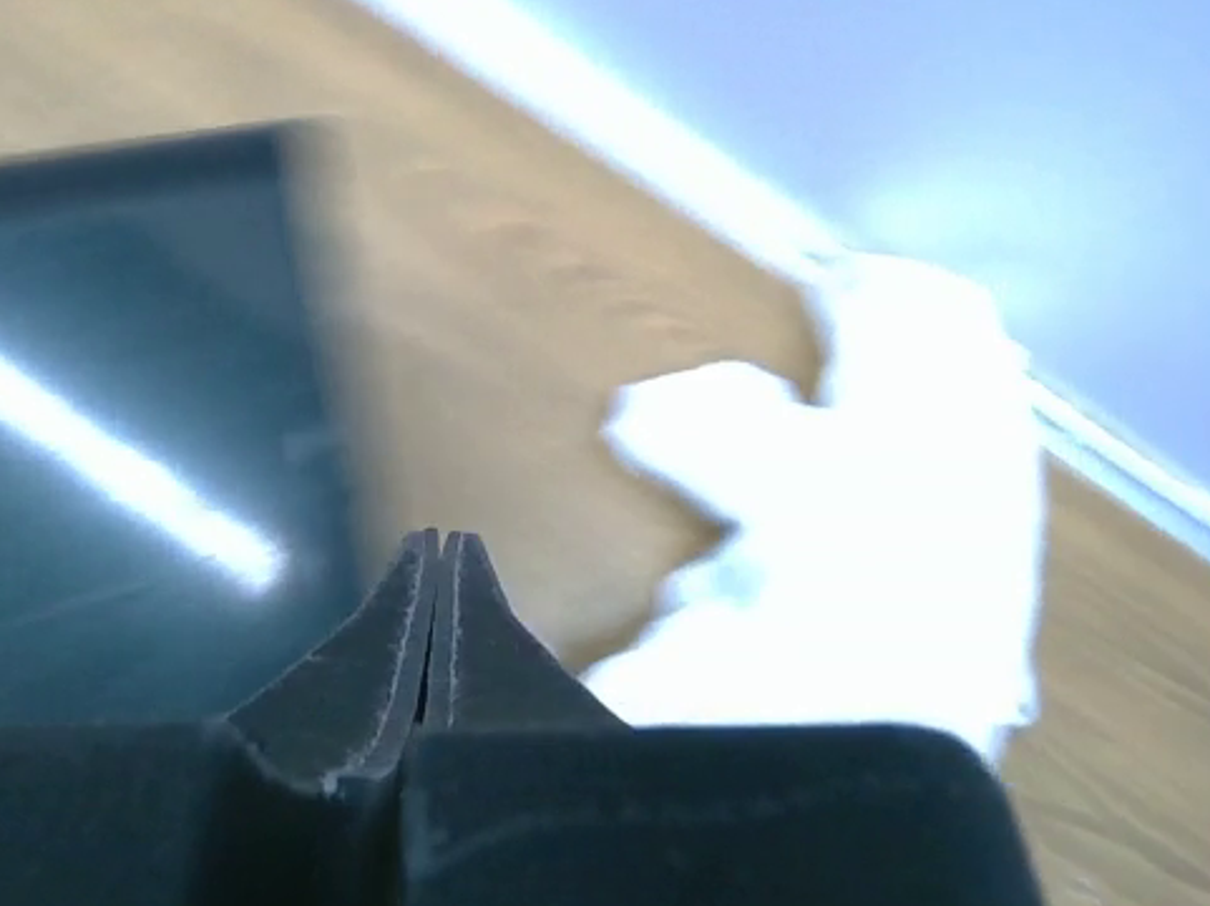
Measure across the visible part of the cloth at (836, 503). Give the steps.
Physical size ≈ 15.3 cm
Edges: (675, 490), (1041, 520)
Size in pixels = √((1041 - 675)² + (520 - 490)²) = 367 px
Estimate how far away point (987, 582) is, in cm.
38.6
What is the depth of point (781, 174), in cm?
46.9
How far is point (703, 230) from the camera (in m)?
0.474
